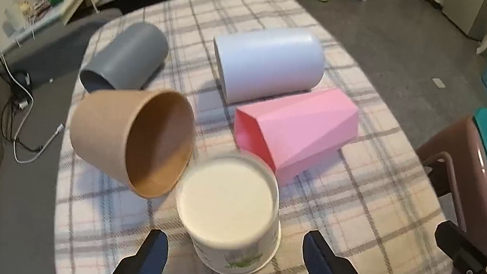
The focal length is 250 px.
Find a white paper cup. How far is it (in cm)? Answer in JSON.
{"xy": [228, 196], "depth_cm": 12.5}
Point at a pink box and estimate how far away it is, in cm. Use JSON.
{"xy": [295, 131], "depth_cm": 16.5}
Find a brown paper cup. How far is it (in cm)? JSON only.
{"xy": [138, 136], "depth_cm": 23.9}
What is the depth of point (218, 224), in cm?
11.9
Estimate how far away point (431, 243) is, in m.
0.17
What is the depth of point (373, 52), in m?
1.02
